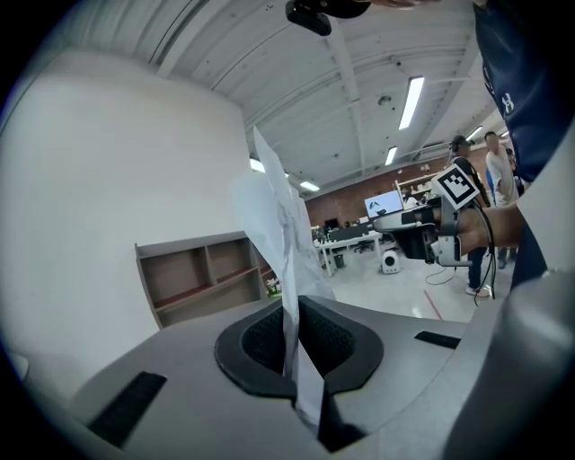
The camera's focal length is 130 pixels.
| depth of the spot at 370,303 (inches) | 62.8 |
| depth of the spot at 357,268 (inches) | 119.4 |
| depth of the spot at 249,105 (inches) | 53.3 |
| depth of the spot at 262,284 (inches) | 34.3 |
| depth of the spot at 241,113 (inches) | 51.6 |
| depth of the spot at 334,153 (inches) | 126.1 |
